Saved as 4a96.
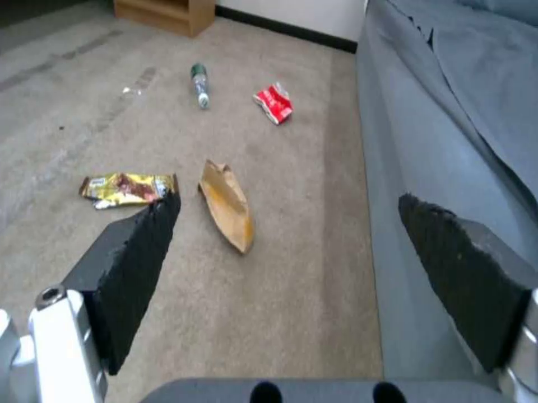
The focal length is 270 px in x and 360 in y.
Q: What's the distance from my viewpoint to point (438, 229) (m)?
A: approximately 0.101m
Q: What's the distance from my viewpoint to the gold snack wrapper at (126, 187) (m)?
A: approximately 0.588m
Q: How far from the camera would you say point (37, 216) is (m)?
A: approximately 0.523m
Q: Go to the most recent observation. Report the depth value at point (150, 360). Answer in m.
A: approximately 0.397m
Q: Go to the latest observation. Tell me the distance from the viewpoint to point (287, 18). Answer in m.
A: approximately 1.532m
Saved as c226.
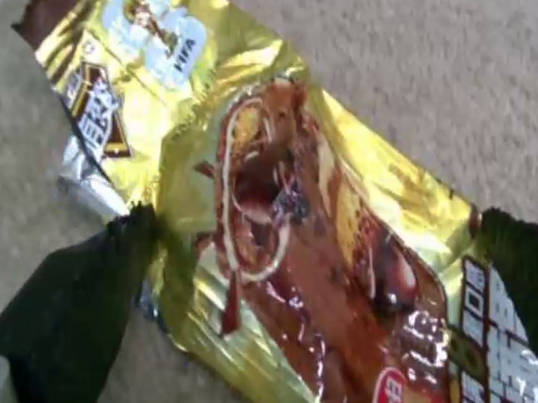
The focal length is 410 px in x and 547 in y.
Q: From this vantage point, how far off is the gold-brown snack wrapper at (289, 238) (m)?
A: approximately 0.117m
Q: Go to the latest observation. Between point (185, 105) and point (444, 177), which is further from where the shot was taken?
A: point (444, 177)
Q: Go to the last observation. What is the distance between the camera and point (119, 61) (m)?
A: approximately 0.134m
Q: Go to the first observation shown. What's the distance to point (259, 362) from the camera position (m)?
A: approximately 0.421m
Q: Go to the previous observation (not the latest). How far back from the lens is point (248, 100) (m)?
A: approximately 0.976m
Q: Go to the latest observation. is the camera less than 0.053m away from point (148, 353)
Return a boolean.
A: false
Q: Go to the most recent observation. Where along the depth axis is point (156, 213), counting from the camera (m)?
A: approximately 0.121m
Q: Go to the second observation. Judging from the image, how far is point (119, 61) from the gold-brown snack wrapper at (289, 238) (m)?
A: approximately 0.071m
